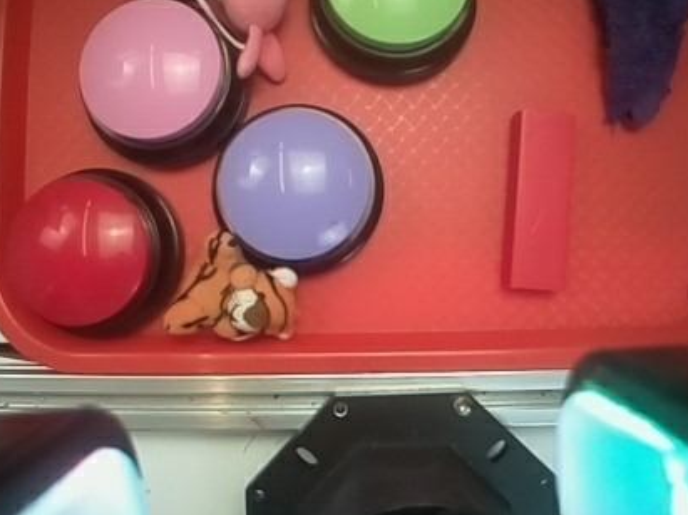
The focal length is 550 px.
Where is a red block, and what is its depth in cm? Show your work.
Pixel: (543, 134)
Edges: (533, 290), (544, 113)
Size in pixels = √((544 − 533)² + (290 − 113)²) = 177 px
Actual size ≈ 9.0 cm
Depth = focal length × actual size ÷ size in pixels = 550 × 9.0 ÷ 177 = 28.0 cm
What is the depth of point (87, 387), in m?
0.284
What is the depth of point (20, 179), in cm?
28.8
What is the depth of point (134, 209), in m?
0.260
